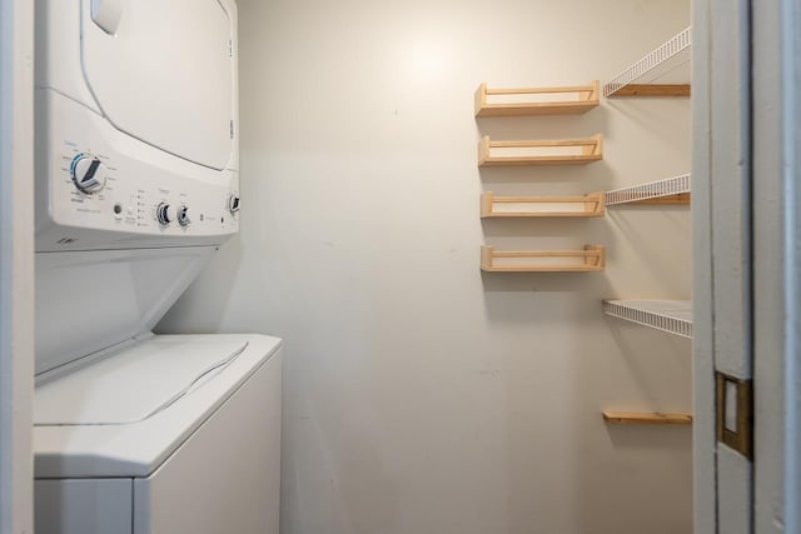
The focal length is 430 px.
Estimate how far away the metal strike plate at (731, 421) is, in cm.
47.8
